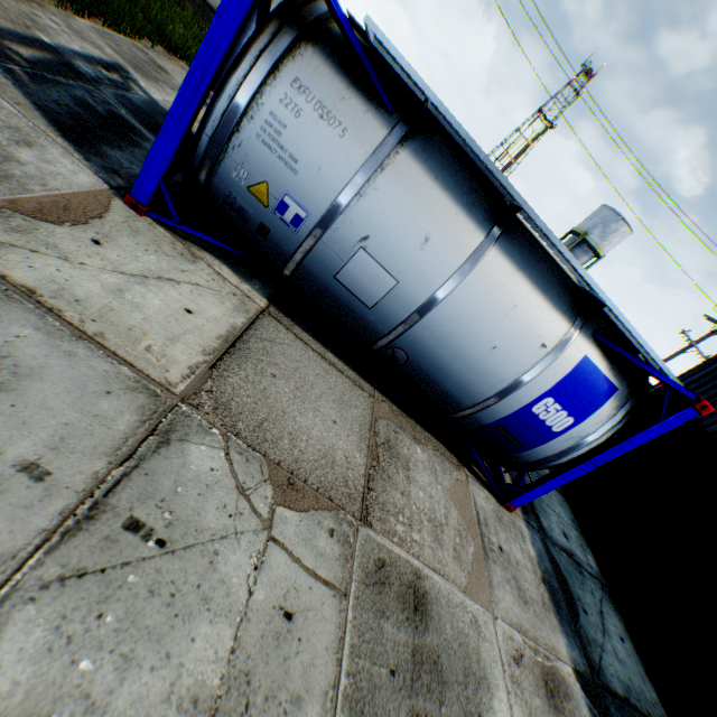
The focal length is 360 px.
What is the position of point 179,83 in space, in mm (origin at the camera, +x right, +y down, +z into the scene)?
(-4202, -6467, 8430)

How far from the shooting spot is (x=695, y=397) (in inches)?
179

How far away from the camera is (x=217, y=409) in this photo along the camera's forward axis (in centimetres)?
312

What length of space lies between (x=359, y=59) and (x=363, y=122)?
52 cm

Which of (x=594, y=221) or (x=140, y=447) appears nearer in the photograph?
(x=140, y=447)

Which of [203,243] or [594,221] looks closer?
[203,243]

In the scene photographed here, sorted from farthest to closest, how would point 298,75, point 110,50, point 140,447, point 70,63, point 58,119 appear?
point 110,50
point 70,63
point 58,119
point 298,75
point 140,447

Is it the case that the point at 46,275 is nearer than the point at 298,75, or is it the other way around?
the point at 46,275

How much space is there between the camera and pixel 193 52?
10.9m

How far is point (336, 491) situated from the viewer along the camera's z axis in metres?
3.47

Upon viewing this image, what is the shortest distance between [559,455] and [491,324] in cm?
239

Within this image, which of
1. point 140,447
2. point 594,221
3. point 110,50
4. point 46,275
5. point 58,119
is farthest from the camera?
point 594,221

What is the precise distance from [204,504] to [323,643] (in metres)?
1.25

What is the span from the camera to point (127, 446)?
2404mm

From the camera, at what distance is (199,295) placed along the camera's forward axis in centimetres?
395

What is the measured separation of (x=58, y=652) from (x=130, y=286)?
9.00 feet

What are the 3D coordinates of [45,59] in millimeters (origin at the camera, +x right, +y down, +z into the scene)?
(-4275, -4076, 4895)

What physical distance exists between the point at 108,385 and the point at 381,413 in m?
3.28

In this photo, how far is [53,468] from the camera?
2049mm

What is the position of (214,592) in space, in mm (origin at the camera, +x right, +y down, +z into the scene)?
(-887, 1439, 2209)

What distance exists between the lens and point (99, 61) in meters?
6.09

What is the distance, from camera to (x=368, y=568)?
3133mm

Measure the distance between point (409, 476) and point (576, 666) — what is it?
9.92 feet
